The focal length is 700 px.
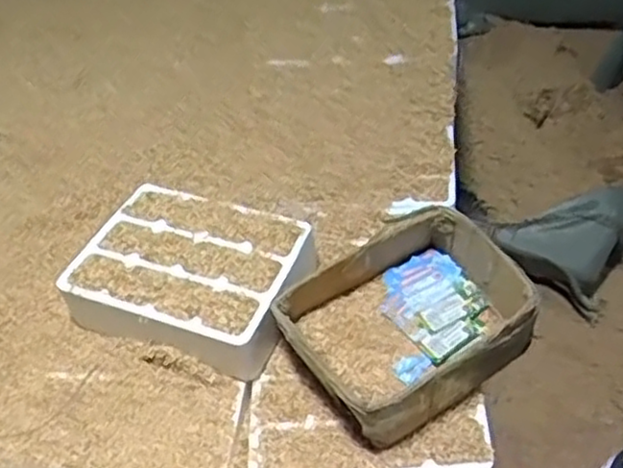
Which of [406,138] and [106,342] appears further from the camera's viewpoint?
[406,138]

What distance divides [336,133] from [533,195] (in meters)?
0.862

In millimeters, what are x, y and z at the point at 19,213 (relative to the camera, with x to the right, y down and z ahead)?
(-407, -28, 997)

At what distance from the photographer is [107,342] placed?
0.819 metres

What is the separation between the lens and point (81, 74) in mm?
1270

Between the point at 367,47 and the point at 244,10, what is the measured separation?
13.30 inches

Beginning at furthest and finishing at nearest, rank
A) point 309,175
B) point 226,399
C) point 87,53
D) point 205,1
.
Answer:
point 205,1 > point 87,53 > point 309,175 > point 226,399

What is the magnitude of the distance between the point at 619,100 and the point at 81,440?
199.1 cm

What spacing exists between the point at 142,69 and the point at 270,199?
471mm

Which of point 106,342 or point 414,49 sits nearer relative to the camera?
point 106,342

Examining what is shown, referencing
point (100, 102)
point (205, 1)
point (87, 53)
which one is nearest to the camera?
point (100, 102)

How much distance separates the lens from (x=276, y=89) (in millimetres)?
1165

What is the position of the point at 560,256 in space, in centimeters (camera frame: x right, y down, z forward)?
(62.6, 5.6, 175.4)

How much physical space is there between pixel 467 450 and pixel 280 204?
0.424 m

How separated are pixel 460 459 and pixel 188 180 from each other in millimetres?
547

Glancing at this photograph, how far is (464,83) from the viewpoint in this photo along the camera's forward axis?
178.4cm

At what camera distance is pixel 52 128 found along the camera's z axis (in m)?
1.153

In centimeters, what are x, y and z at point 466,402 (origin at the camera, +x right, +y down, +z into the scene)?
(15.8, 17.2, 71.9)

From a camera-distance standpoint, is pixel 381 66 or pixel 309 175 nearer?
pixel 309 175

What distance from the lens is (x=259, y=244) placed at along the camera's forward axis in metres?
0.811

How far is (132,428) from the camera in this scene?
2.437 ft

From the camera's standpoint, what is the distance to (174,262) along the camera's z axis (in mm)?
808

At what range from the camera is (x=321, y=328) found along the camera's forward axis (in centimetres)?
77.3
